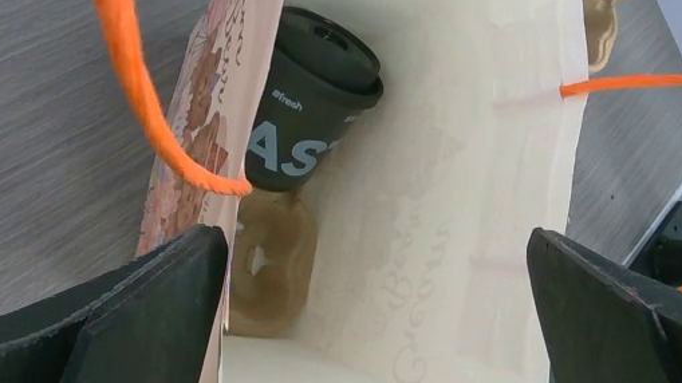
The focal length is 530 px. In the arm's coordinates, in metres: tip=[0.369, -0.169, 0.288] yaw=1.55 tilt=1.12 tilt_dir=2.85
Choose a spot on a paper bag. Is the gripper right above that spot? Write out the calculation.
Paper bag: pixel (405, 379)
Going straight down, the gripper lands at: (193, 252)
Gap right in the picture ~ 0.070 m
Gap up in the picture ~ -0.064 m
Picture right, in the arm's axes = (cos(yaw), sin(yaw)) = (cos(1.55), sin(1.55)) = (0.021, 1.000)
Picture up, in the arm's axes = (-sin(yaw), cos(yaw)) = (-1.000, 0.021)
Move = gap right * picture right + gap up * picture up = 0.070 * (0.021, 1.000) + (-0.064) * (-1.000, 0.021) = (0.065, 0.069) m
New position = tip + move = (0.369, -0.169) + (0.065, 0.069) = (0.434, -0.100) m
Distance to move = sqrt(0.065**2 + 0.069**2) = 0.095 m
Lined up (within 0.02 m)? 0.095 >= 0.02, so no
